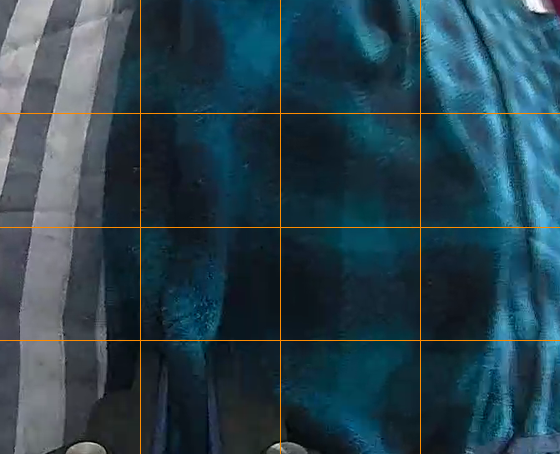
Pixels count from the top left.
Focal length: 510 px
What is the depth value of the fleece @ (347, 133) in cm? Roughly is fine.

About 18 cm.

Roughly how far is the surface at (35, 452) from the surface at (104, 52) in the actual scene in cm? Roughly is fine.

About 11 cm.

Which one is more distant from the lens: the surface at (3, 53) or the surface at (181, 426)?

The surface at (3, 53).

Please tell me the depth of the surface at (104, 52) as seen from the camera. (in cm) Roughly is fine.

About 14 cm.

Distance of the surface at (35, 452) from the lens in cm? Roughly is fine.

About 9 cm.

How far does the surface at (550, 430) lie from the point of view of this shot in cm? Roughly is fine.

About 24 cm.

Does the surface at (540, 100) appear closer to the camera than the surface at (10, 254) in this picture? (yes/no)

No.

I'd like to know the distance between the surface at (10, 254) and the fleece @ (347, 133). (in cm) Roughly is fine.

About 12 cm.

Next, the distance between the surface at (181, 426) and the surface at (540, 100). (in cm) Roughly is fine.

About 47 cm.

